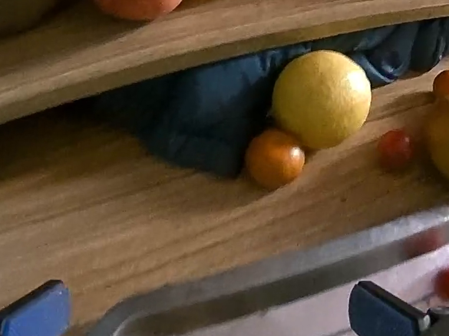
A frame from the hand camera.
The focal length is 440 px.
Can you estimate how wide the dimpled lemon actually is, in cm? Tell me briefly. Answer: 5.4 cm
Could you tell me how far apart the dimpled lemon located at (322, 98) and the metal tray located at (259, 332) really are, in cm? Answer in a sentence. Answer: I get 12.6 cm.
